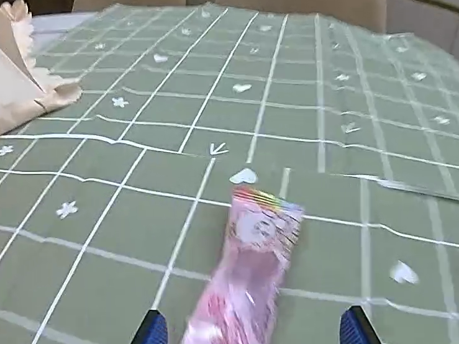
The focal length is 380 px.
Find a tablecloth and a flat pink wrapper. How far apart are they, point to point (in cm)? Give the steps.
Tablecloth: at (380, 141), depth ~ 27.4 cm
Flat pink wrapper: at (234, 308), depth ~ 15.7 cm
Difference in the image plane ~ 14.4 cm
Depth difference = 27.4 - 15.7 = 11.7 cm
Total distance = sqrt(difference in the image plane**2 + depth difference**2) = sqrt(14.4**2 + 11.7**2) = 18.6 cm
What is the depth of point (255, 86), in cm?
32.6
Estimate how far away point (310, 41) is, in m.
0.43
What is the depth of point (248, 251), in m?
0.17
